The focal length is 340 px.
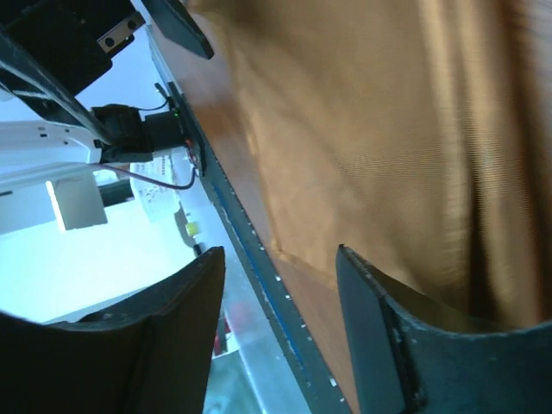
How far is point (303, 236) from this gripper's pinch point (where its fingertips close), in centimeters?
11.7

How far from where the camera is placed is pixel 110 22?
23.2cm

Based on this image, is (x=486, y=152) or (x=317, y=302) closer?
(x=486, y=152)

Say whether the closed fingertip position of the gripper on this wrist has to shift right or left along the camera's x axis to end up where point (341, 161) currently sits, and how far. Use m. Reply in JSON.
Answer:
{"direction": "right", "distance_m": 0.033}

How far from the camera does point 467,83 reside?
0.100 m

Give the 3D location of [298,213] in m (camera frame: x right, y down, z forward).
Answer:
(0.012, 0.001, 0.260)

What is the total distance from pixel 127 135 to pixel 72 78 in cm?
31.4

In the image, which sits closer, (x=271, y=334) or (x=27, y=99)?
(x=27, y=99)

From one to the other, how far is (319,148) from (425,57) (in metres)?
0.090

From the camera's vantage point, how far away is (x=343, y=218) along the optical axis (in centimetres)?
20.0

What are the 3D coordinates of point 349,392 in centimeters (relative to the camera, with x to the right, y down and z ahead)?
(5.5, 14.9, 27.8)

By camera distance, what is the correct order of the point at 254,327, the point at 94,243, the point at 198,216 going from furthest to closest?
1. the point at 94,243
2. the point at 198,216
3. the point at 254,327

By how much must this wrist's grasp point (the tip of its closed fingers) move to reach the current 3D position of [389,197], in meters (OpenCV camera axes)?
(0.051, -0.025, 0.007)

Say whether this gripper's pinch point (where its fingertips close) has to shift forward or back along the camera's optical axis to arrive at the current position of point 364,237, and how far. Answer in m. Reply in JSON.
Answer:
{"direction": "forward", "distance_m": 0.037}

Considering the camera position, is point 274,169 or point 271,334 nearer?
point 274,169

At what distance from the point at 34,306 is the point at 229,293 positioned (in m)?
2.193

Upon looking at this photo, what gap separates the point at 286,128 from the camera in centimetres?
23.5

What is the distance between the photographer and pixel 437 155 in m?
0.125

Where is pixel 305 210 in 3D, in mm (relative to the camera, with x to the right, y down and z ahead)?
(17, -1, 246)

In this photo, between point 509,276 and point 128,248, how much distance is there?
2671 millimetres

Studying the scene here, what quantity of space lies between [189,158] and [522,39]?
616 millimetres

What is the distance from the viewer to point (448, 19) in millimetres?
98

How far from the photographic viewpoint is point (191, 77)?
0.473m

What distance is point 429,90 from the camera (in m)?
0.120

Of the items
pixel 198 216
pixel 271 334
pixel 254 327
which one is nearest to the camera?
pixel 271 334

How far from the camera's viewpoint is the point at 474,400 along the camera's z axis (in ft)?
0.163

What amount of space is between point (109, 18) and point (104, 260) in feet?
8.240
